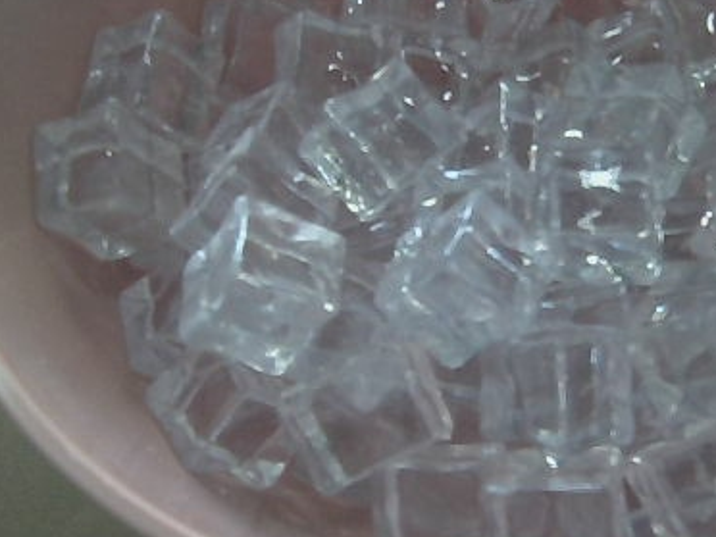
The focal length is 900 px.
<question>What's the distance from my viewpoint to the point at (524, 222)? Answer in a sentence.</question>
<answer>The range from the camera to the point at (524, 222) is 17.2 centimeters.</answer>
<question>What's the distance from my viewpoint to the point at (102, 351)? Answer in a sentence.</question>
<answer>The range from the camera to the point at (102, 351) is 17.8 centimeters.</answer>
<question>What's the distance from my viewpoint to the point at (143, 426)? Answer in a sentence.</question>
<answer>The range from the camera to the point at (143, 426) is 17.0 centimeters.</answer>
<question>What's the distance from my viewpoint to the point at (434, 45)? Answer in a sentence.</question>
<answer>The range from the camera to the point at (434, 45) is 20.9 centimeters.</answer>
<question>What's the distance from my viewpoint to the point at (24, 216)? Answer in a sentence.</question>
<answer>The range from the camera to the point at (24, 216) is 17.4 centimeters.</answer>
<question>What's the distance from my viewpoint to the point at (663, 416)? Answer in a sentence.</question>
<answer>The range from the camera to the point at (663, 416) is 16.0 centimeters.</answer>
